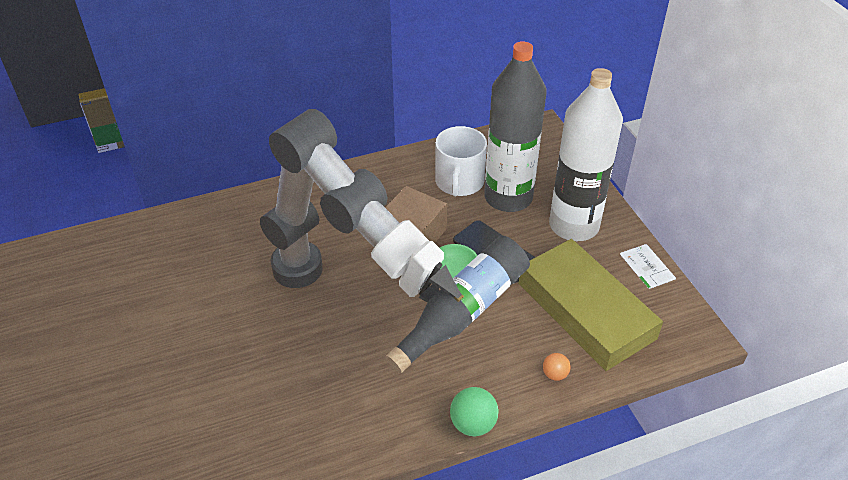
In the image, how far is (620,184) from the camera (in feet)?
9.301

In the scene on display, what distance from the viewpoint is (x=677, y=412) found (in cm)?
199.7

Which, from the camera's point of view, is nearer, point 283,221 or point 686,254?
point 283,221

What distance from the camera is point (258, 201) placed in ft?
4.862

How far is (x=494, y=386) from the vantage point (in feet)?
3.967

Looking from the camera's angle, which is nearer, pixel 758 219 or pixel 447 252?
pixel 447 252

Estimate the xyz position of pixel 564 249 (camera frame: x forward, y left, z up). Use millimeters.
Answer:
(1336, -227, -15)

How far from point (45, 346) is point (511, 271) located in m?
0.722

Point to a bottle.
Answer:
(586, 160)

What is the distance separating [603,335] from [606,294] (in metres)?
0.080

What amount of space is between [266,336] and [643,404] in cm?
123.8

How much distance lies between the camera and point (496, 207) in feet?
4.805

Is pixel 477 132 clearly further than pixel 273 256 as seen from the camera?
Yes

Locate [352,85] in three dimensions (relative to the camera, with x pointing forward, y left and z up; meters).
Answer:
(2.542, 0.220, 0.476)

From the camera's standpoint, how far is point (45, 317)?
129.9 cm

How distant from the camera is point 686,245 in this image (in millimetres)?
1767

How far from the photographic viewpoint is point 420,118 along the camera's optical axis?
3126mm

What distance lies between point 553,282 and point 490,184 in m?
0.240

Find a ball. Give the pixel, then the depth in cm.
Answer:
(474, 411), 110.8 cm
